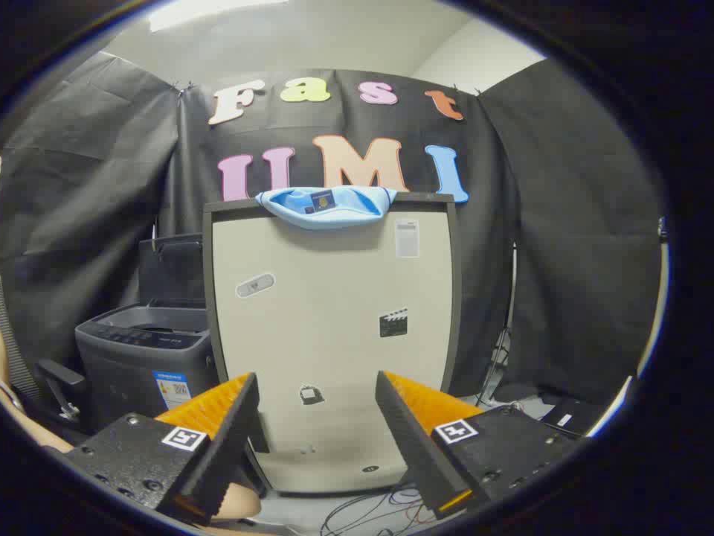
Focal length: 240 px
the spot at pixel [230, 131]–the spot at pixel [358, 135] distance (inches): 20.0
the spot at pixel [517, 336] distance from viewpoint (inches): 37.5
the spot at pixel [187, 407] ↔ the spot at pixel [343, 187] distance (inches): 12.4
the spot at pixel [195, 184] camera range (inches): 29.3
the spot at pixel [230, 131] vs the spot at pixel [187, 407] closest: spot at pixel [187, 407]
closest between the spot at pixel [343, 187] and the spot at pixel [358, 135]: spot at pixel [343, 187]
the spot at pixel [258, 271] camera range (inches): 12.2
